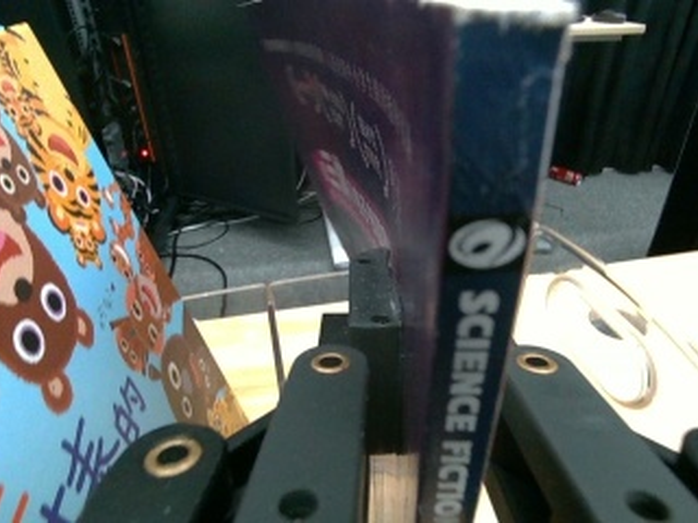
How far does the camera sit from the spot at (160, 66) in metres? -> ~1.65 m
Guess how far the dark science fiction book at (489, 327) is from the lens. (in metres) -> ~0.05 m
Find the distance between the spot at (624, 151) and the camera. (in metres) -> ~2.31 m
What distance separates the spot at (112, 149) from the camera in metres? -> ~1.59 m
Please determine whether the spot at (376, 358) is closer to the camera than the spot at (238, 181). (yes/no) -> yes
